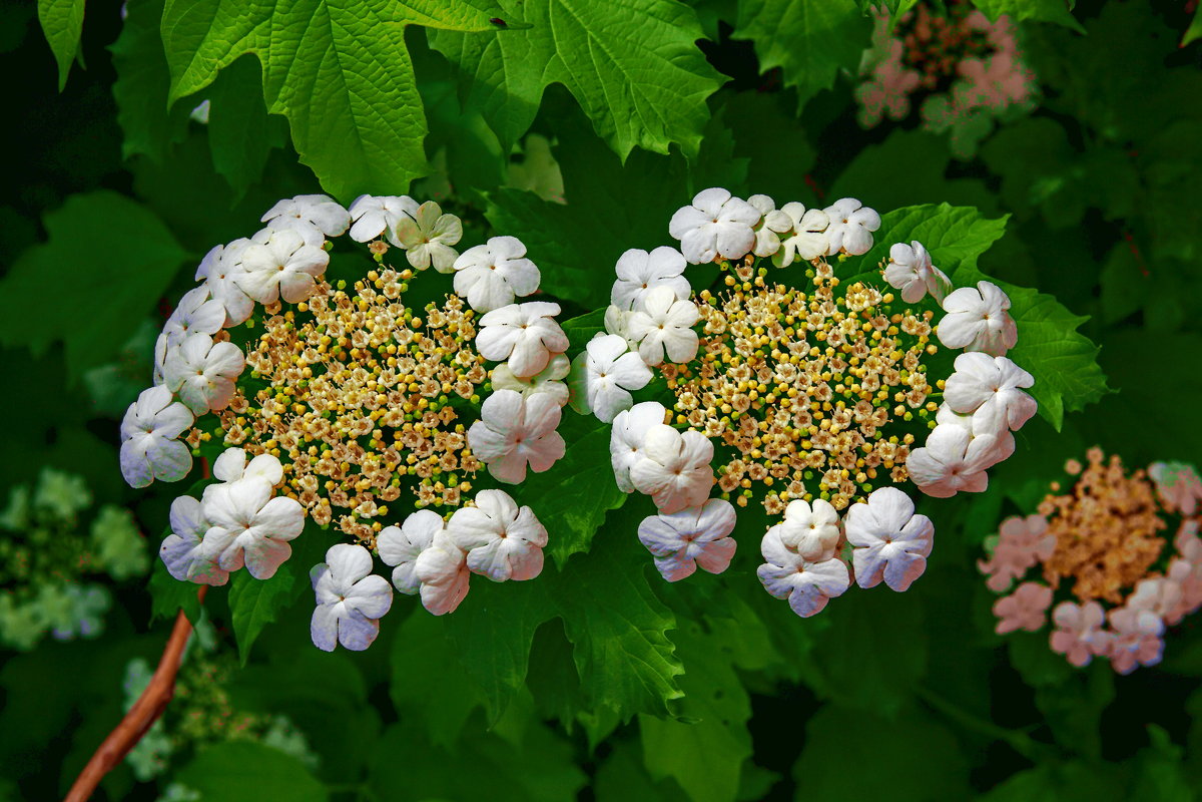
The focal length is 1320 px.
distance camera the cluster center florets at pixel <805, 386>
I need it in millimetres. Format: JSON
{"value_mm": 260}
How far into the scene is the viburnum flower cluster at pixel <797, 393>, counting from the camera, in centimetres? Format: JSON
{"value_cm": 26}
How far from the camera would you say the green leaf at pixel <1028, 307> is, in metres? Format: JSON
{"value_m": 0.29}
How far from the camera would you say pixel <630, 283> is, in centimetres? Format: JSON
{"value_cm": 27}
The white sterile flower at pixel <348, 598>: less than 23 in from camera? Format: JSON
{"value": true}
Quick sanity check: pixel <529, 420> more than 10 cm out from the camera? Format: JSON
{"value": true}
